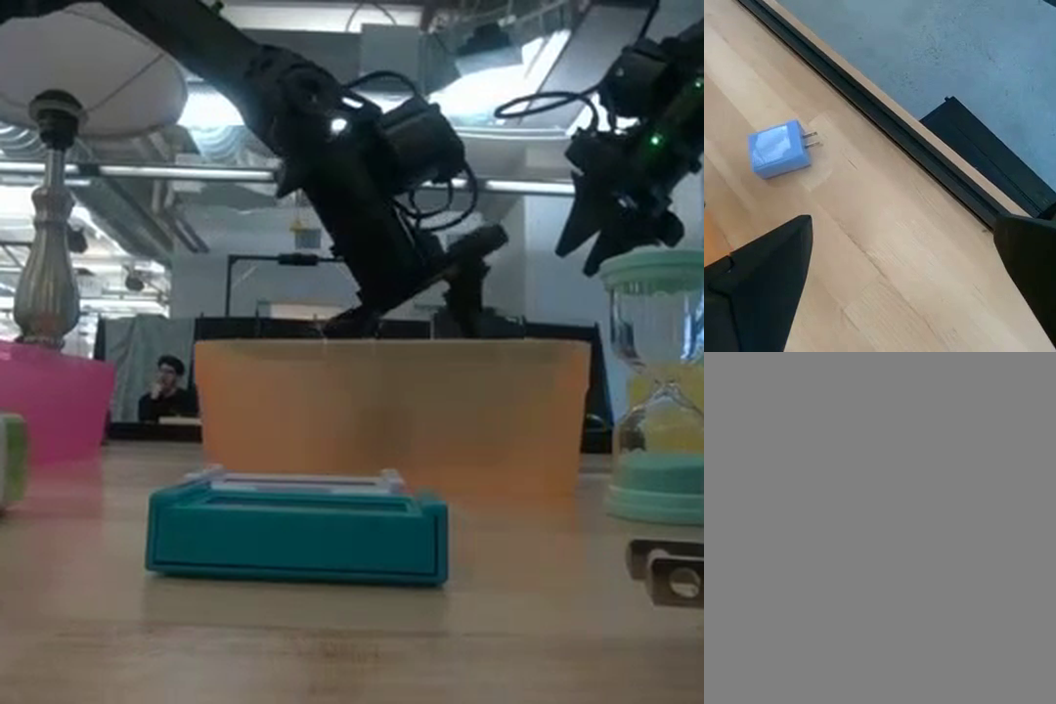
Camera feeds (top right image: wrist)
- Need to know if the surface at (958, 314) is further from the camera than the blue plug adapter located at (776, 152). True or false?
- false
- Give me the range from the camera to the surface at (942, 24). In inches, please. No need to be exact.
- about 58 in
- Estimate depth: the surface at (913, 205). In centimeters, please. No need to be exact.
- about 31 cm
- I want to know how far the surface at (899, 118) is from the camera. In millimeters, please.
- about 332 mm
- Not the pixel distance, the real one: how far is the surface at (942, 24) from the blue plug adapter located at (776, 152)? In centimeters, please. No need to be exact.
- about 139 cm
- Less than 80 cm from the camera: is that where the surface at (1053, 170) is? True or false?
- false
